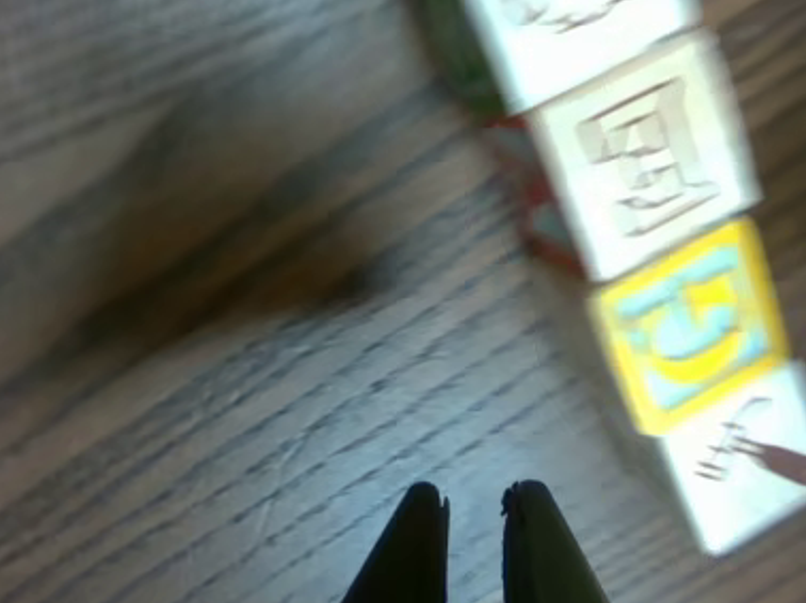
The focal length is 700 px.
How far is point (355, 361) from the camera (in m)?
0.134
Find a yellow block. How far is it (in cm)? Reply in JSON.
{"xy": [689, 322], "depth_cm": 11.5}
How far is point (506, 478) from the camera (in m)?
0.148
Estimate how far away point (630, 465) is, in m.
0.156
